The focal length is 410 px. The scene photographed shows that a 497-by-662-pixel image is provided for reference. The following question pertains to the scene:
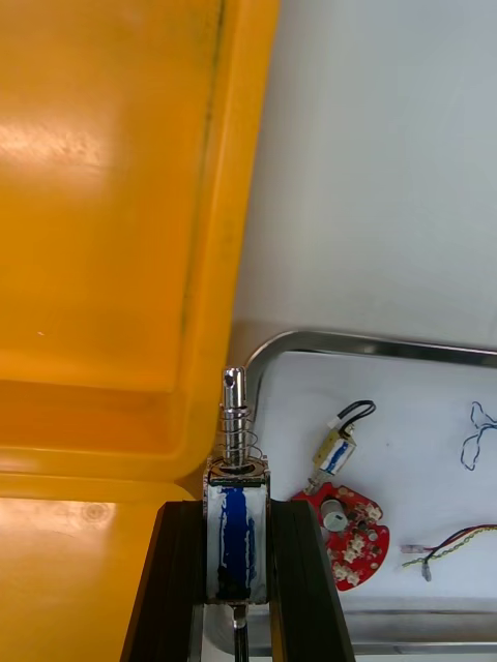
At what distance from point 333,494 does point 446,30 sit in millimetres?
311

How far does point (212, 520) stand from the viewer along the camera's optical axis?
0.091 m

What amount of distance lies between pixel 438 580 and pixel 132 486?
0.291 meters

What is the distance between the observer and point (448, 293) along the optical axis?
0.281 meters

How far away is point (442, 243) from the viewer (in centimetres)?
27.2

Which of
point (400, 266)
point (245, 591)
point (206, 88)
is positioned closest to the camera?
point (245, 591)

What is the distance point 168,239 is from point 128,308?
5.0 centimetres

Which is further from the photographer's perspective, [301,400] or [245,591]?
[301,400]

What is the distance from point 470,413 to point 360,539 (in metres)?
0.126

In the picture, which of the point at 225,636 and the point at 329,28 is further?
the point at 225,636

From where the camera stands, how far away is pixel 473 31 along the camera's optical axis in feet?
0.790

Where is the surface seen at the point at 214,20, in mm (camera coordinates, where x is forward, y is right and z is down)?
(220, -13, -164)

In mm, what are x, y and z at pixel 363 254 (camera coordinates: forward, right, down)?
(266, 82, -43)

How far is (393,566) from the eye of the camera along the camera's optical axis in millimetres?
330

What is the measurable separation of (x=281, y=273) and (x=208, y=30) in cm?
14.2

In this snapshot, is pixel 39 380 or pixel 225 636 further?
pixel 225 636

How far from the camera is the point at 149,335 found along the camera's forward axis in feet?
0.853

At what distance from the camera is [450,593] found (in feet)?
1.135

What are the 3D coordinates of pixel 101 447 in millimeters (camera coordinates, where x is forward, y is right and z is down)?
(209, -70, 65)

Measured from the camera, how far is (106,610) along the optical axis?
1.011 ft

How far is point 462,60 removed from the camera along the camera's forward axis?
9.61 inches

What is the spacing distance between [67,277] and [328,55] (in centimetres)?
20.2

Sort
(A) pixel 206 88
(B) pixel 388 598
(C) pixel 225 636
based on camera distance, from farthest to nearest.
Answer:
(B) pixel 388 598 > (C) pixel 225 636 > (A) pixel 206 88
